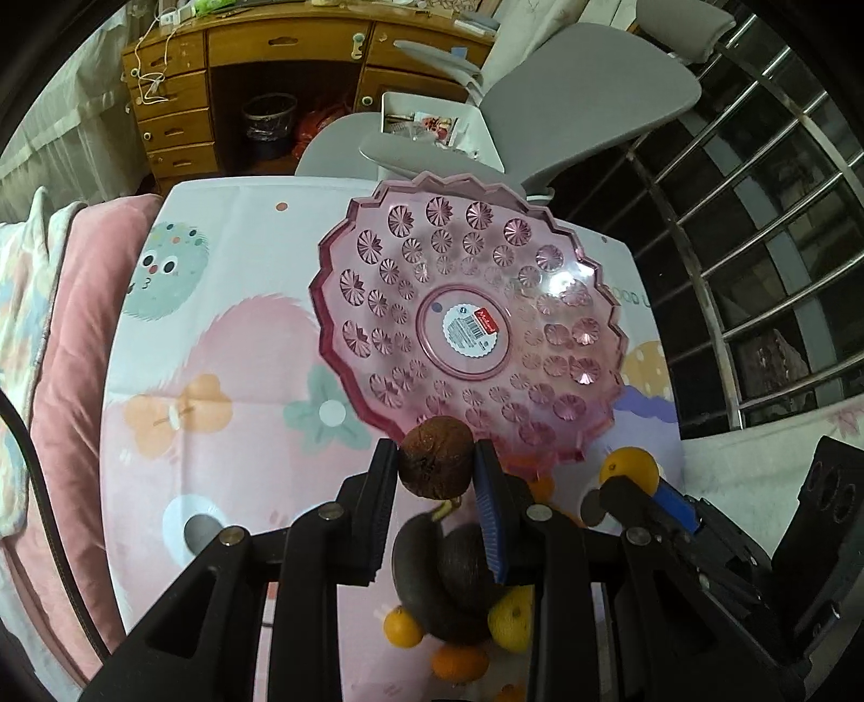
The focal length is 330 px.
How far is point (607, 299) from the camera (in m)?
0.294
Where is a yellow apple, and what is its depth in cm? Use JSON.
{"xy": [510, 619], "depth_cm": 18.8}
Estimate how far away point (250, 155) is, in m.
1.041
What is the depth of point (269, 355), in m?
0.254
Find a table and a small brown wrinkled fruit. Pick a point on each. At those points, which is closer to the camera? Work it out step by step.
Table: at (227, 335), depth ≈ 24.8 cm
Small brown wrinkled fruit: at (434, 457), depth ≈ 11.4 cm
Comparison: 11.4 < 24.8
Closer: small brown wrinkled fruit
